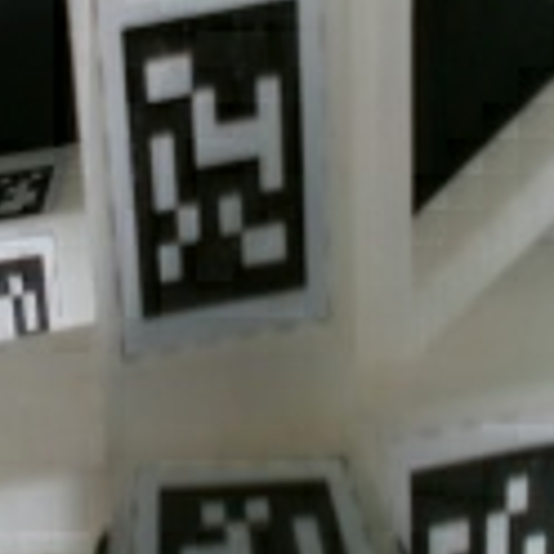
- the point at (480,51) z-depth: 18.8 cm
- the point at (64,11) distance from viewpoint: 17.0 cm
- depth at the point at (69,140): 17.7 cm
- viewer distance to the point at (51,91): 17.4 cm
